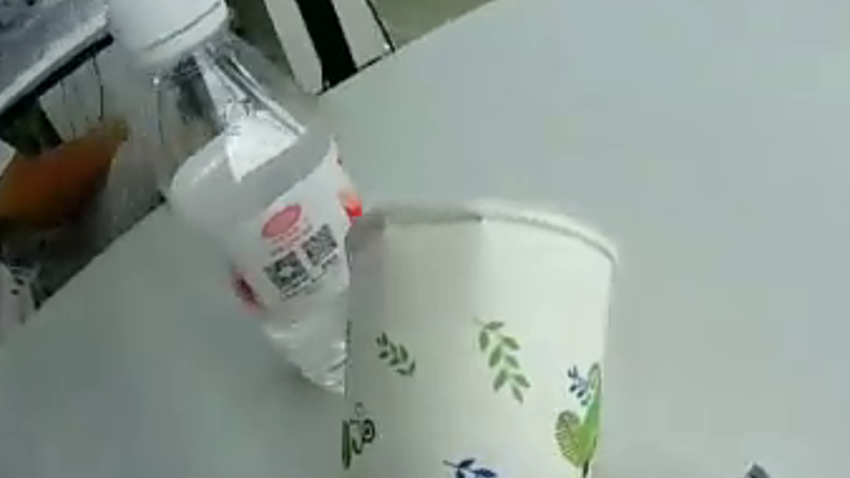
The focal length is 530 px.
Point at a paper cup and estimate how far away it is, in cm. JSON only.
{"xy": [481, 300], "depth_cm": 8.9}
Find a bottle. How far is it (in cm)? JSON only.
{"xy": [247, 162], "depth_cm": 13.7}
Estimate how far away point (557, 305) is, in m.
0.093
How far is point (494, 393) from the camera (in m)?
0.087
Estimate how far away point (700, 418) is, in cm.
18.6
